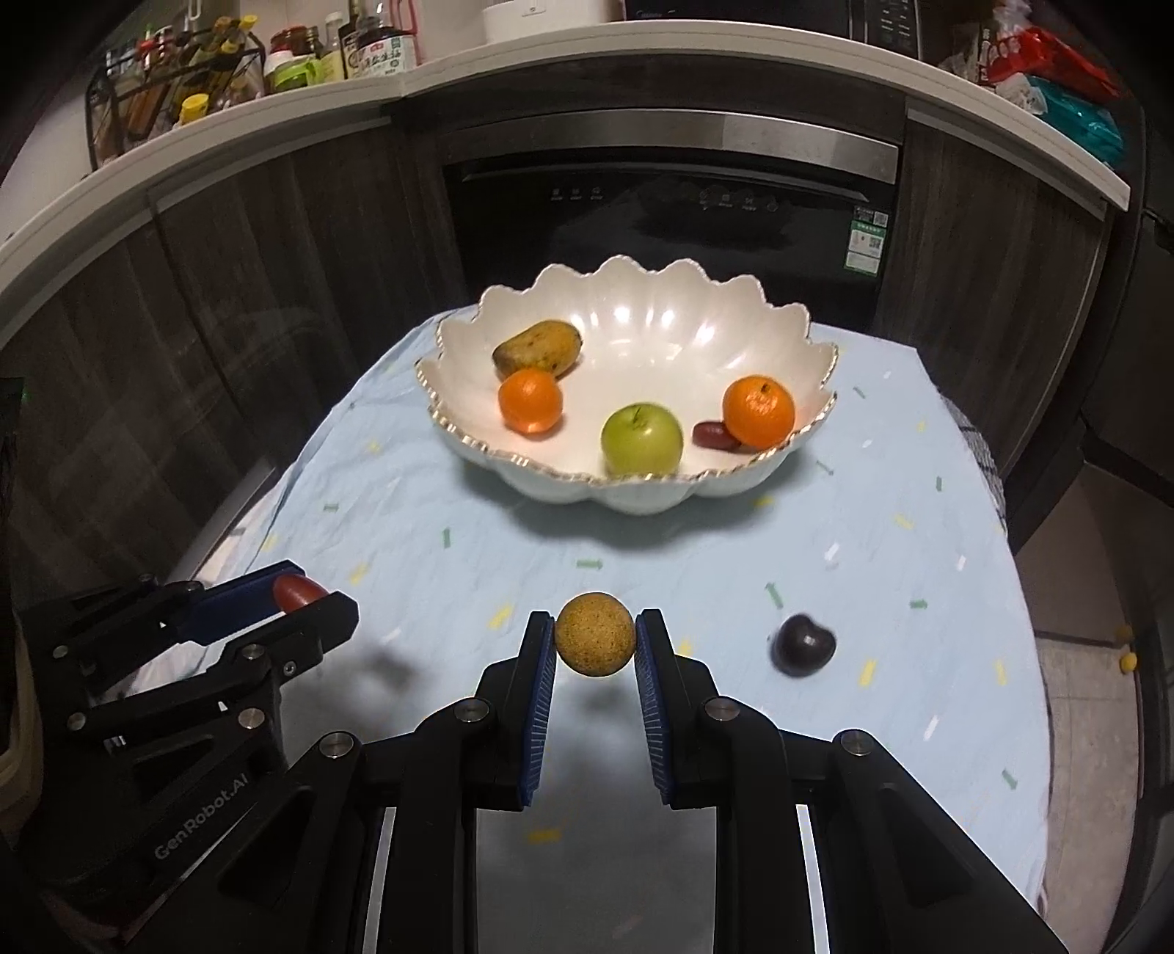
(1) Does the round brown fruit located at (594, 635) measure less than 1 centimetre in width? Reply YES or NO.
Solution: NO.
(2) If the gripper picked up the black oven located at (672, 219), would it bring it closer to the camera or farther from the camera to place it at the round brown fruit located at (594, 635)?
Solution: Closer.
(3) In the image, is the round brown fruit located at (594, 635) down or up with respect to the black oven located at (672, 219)?
Solution: Down.
